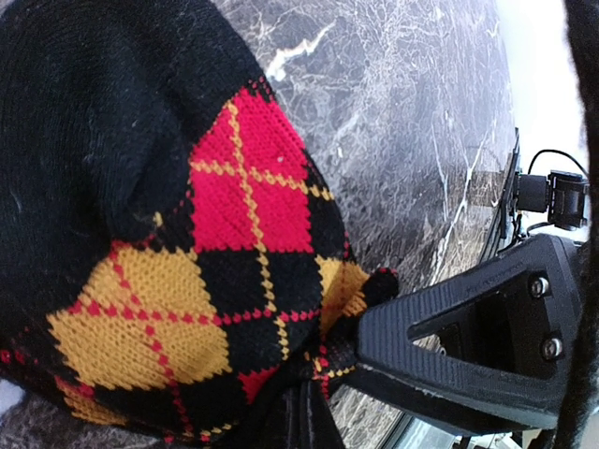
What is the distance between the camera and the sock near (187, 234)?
Around 5.9cm.
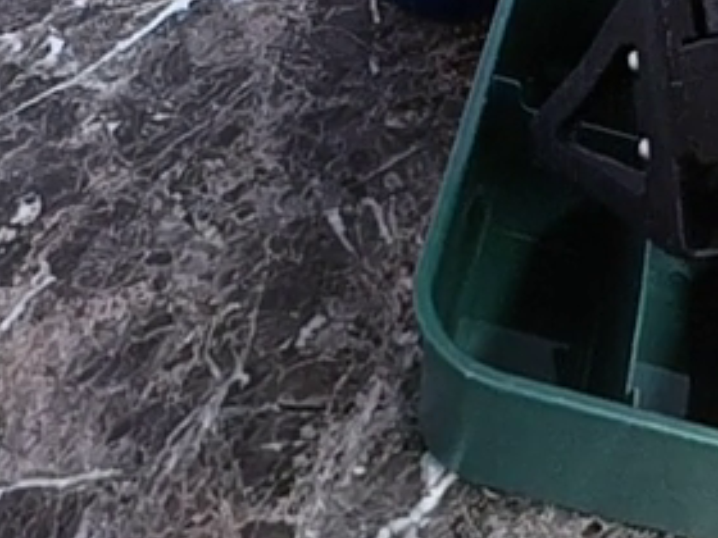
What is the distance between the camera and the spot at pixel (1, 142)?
Around 37.3cm.
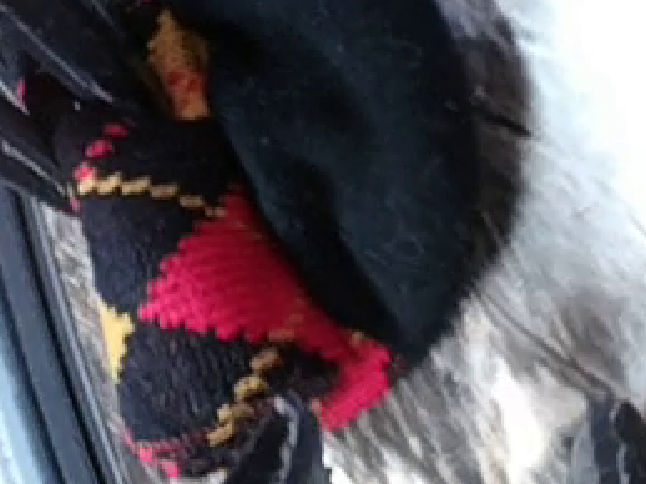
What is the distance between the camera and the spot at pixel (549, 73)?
Around 9.4cm.
